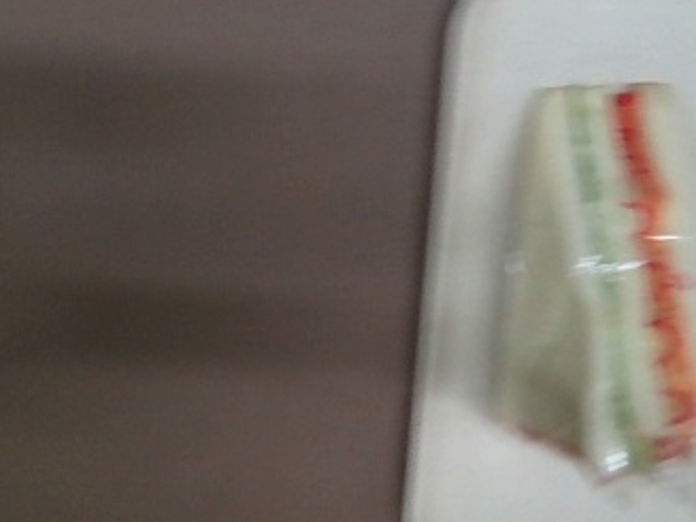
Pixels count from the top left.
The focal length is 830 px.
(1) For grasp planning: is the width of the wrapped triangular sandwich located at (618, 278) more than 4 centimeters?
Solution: yes
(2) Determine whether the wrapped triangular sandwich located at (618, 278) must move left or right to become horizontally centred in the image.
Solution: left
